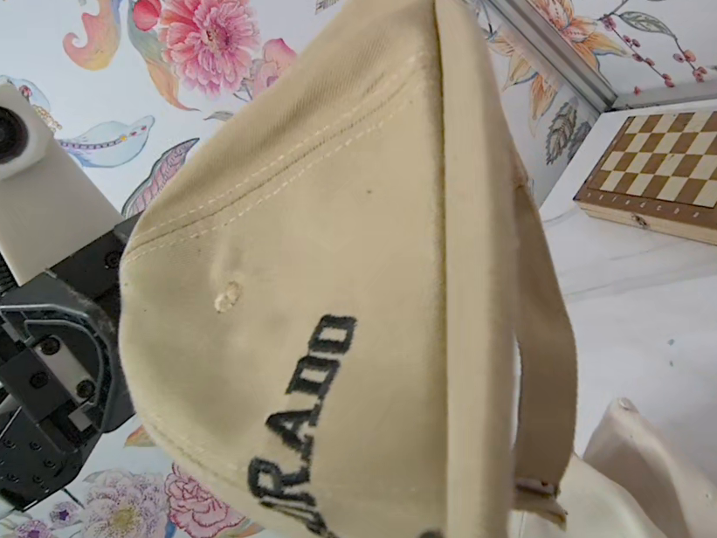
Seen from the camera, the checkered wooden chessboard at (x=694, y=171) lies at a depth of 19.3 in.
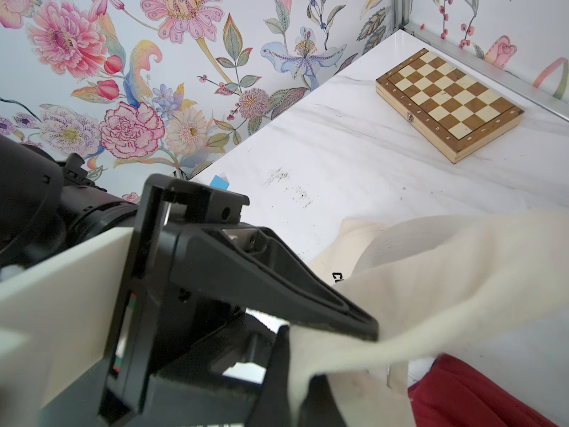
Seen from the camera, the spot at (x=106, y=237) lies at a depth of 3.6 in.
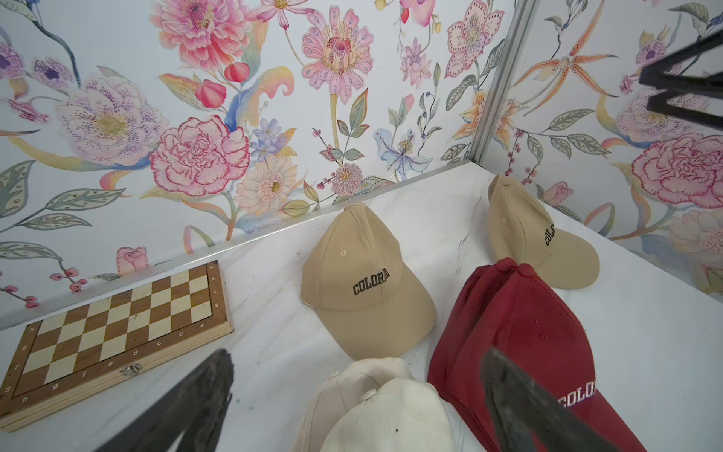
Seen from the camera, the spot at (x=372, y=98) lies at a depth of 21.9 in.
